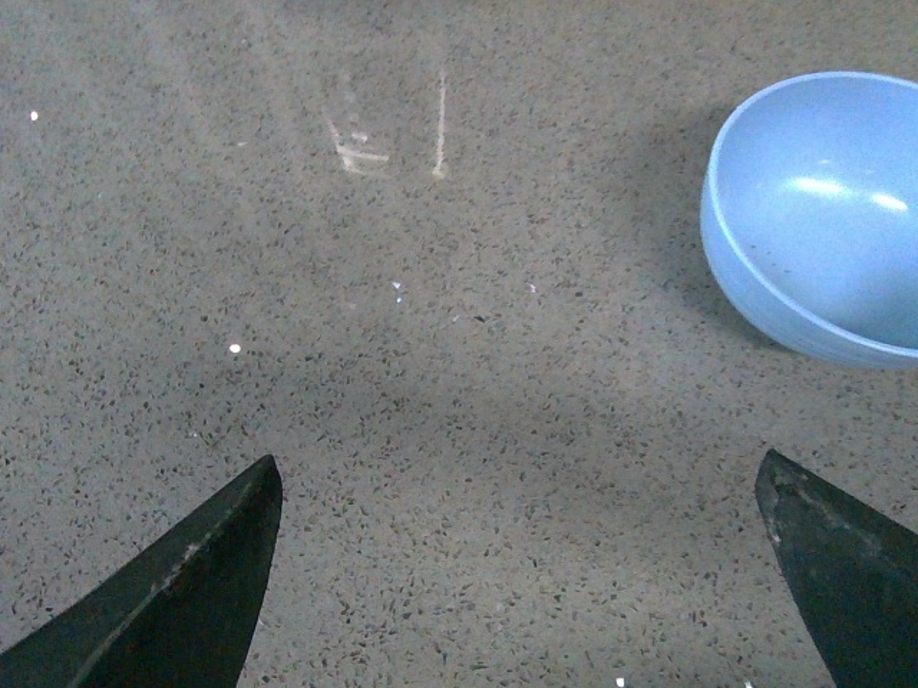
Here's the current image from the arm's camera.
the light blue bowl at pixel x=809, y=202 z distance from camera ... 0.275 m.
